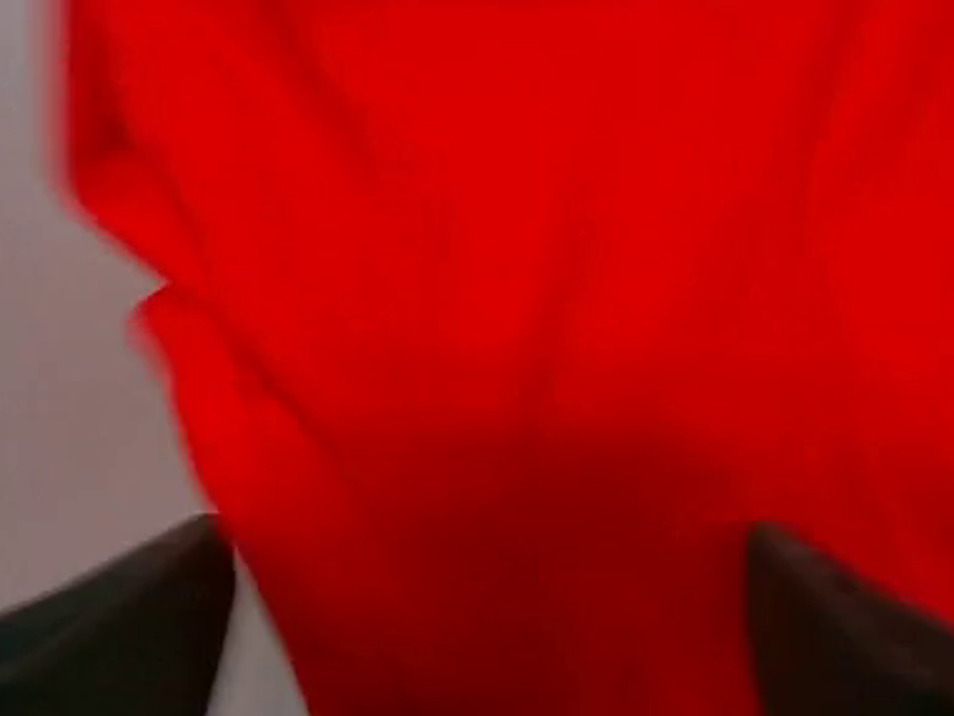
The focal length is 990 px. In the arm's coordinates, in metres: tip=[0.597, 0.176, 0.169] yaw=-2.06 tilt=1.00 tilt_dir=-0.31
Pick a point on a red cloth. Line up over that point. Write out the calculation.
Red cloth: pixel (892, 234)
Spot straight below the gripper: (525, 538)
Error right in the image: about 0.067 m
Error up in the image: about 0.063 m
Image right, in the arm's axes = (cos(yaw), sin(yaw)) = (cos(-2.06), sin(-2.06)) = (-0.470, -0.883)
Image up, in the arm's axes = (-sin(yaw), cos(yaw)) = (0.883, -0.470)
Move = error right * image right + error up * image up = 0.067 * (-0.470, -0.883) + 0.063 * (0.883, -0.470) = (0.024, -0.089) m
New position = tip + move = (0.597, 0.176) + (0.024, -0.089) = (0.621, 0.087) m
Distance to move = sqrt(0.024^2 + (-0.089)^2) = 0.092 m
Already lined up (within 0.02 m)? 0.092 >= 0.02, so no
